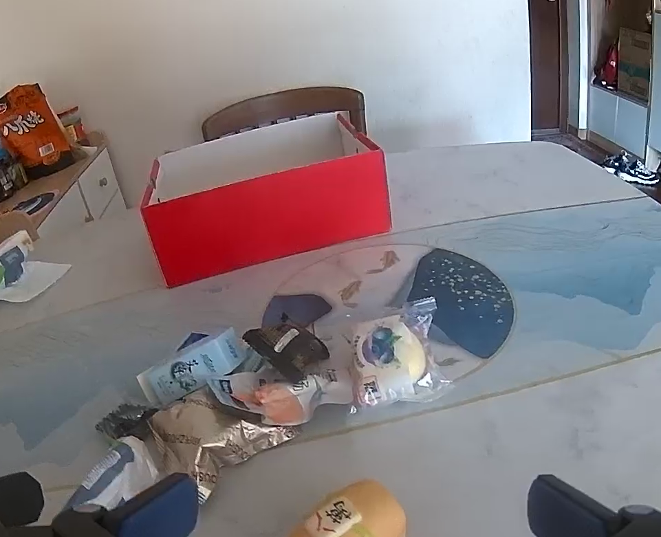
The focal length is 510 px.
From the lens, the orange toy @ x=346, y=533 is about 24.6 centimeters away.
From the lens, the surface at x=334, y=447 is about 35.3 centimeters away.
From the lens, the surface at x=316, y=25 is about 132.5 centimeters away.
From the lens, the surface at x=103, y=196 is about 127.5 centimeters away.
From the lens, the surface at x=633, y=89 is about 245.7 centimeters away.
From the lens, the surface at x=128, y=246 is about 73.0 centimeters away.
